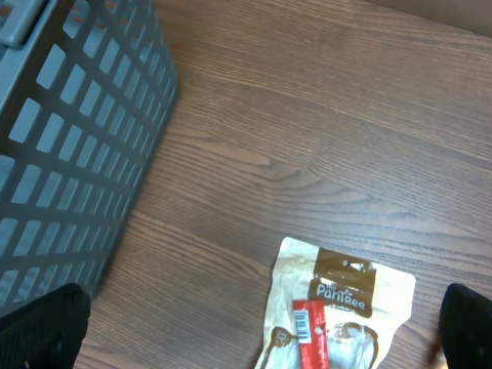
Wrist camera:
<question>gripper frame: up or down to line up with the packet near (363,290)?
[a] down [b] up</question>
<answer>a</answer>
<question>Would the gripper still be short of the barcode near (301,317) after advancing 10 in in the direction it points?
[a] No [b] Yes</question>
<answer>a</answer>
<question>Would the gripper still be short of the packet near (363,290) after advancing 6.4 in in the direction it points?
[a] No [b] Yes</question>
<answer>b</answer>
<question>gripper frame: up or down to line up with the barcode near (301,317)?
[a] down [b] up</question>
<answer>a</answer>
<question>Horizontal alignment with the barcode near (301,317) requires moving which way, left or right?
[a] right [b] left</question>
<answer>a</answer>
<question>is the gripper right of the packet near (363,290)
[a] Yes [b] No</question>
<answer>b</answer>
